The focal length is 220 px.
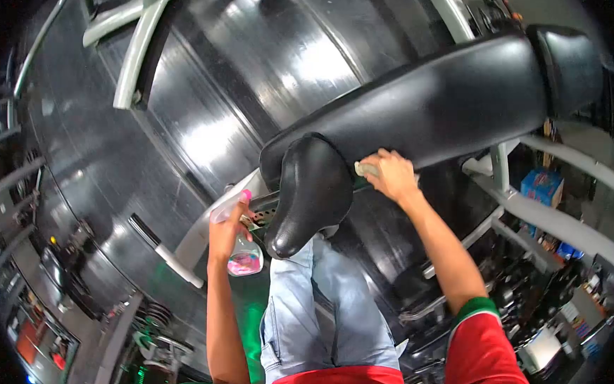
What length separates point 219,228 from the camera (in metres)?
0.346

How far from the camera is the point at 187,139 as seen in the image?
804 mm

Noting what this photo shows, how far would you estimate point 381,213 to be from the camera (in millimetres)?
1043

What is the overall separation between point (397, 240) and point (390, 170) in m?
0.854

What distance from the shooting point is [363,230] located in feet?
3.523

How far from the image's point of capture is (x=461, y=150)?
0.419 metres

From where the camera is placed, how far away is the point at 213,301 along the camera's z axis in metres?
0.301

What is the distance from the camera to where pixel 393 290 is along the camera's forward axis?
1.291m

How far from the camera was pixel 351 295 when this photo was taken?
52.6 cm

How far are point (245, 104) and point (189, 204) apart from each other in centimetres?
52.5

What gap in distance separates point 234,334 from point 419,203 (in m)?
0.404

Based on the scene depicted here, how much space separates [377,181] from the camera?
45.1cm

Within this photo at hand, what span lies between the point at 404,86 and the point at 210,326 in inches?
23.76

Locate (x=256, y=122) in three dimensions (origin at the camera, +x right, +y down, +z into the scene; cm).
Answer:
(-20.0, -27.9, 82.0)

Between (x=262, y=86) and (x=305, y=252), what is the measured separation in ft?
2.105

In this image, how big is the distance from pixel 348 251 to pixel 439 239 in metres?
0.819

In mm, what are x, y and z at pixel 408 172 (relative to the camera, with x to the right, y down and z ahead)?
(208, -41, 407)

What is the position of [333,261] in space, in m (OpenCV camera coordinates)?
(0.091, 0.241, 0.723)
